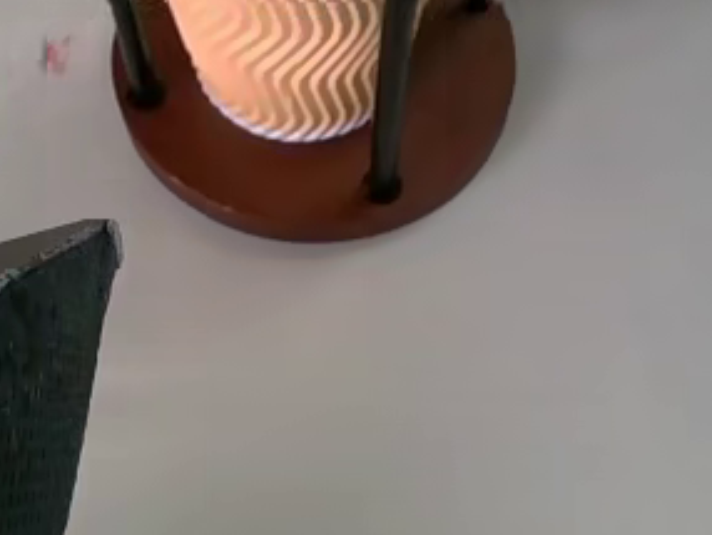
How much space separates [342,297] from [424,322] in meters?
0.020

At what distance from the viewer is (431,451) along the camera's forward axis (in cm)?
21.7

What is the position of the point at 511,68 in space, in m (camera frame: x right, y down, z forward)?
(0.040, -0.051, 0.249)

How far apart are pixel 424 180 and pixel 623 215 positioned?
0.051m

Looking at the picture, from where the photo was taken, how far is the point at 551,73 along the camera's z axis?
0.259 meters

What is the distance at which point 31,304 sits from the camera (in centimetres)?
7.9

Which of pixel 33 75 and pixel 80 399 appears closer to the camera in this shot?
pixel 80 399

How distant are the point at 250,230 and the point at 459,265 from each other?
5.1cm

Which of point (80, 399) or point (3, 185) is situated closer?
point (80, 399)

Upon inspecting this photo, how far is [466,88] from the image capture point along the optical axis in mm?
246

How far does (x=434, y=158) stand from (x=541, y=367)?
0.056 m

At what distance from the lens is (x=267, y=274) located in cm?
23.4

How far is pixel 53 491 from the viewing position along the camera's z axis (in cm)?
8.6

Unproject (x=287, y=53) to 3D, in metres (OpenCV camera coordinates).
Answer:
(-0.014, -0.044, 0.199)

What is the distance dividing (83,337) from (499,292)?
0.153m

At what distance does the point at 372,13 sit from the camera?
194mm

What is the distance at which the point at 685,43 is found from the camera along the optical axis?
0.868 feet

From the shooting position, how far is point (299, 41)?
194mm

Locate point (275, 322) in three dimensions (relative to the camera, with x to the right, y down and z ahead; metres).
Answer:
(-0.019, 0.012, 0.229)

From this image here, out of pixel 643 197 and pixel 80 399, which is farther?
pixel 643 197
